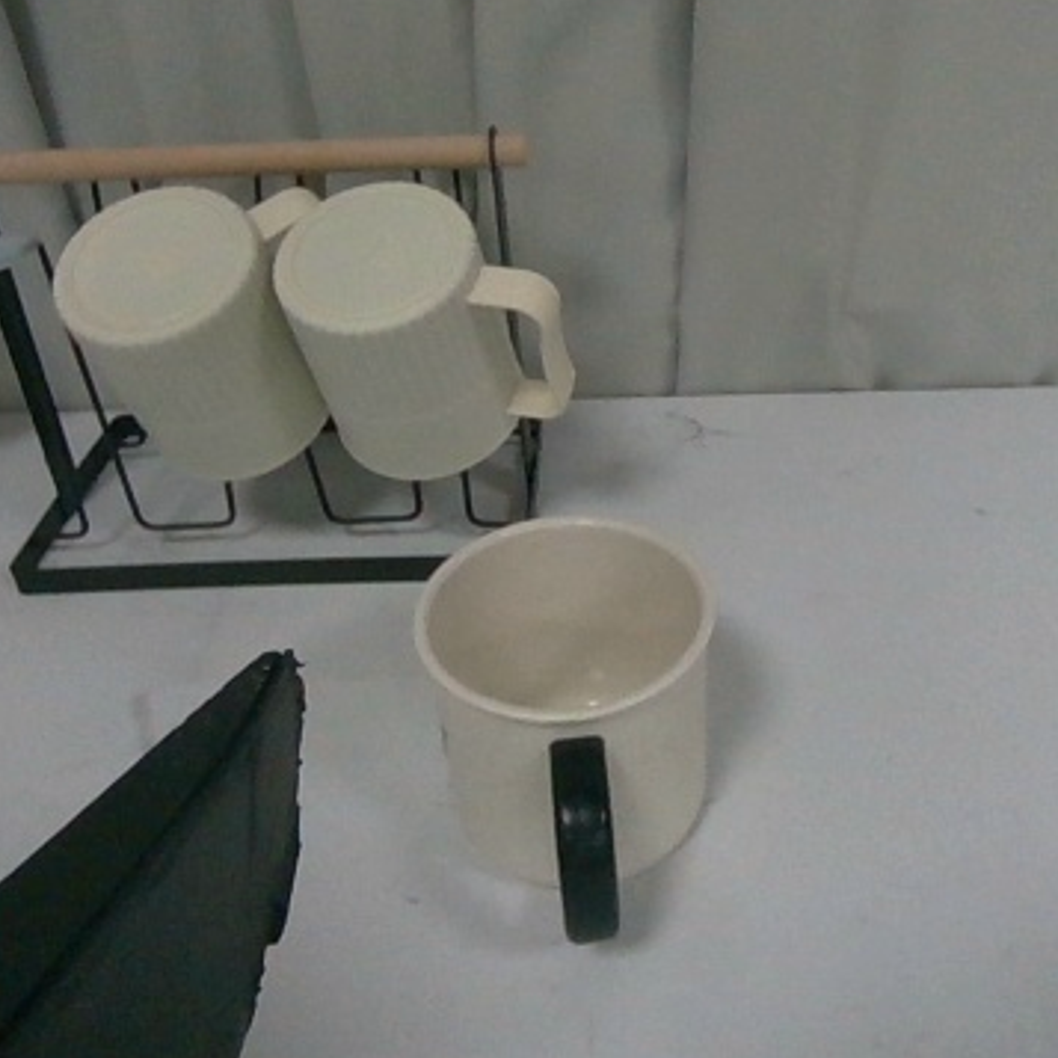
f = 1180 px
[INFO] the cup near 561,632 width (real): 0.079 meters.
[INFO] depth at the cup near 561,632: 0.435 meters.
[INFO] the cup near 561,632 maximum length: 0.131 meters.
